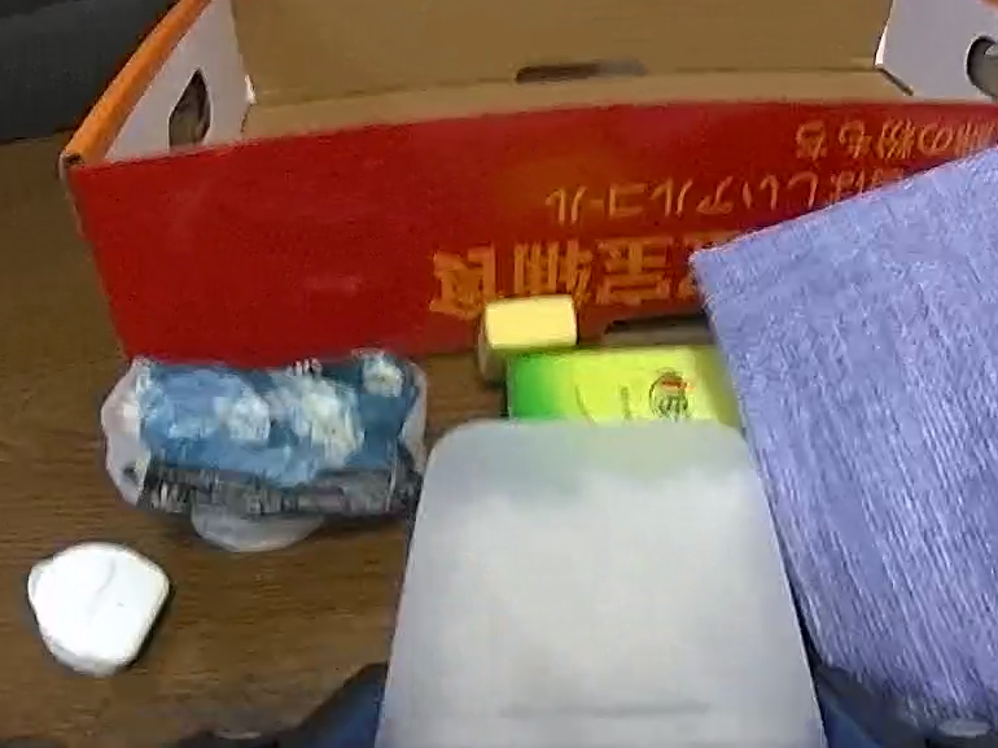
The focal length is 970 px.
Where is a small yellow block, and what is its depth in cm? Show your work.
Location: (522, 323)
Edge pixels: (477, 344), (577, 330)
Size in pixels = √((577 − 477)² + (344 − 330)²) = 101 px
True size ≈ 2.3 cm
Depth = focal length × true size / size in pixels = 970 × 2.3 / 101 = 22.1 cm
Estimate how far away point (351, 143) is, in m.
0.205
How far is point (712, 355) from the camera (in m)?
0.218
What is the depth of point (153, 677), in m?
0.172
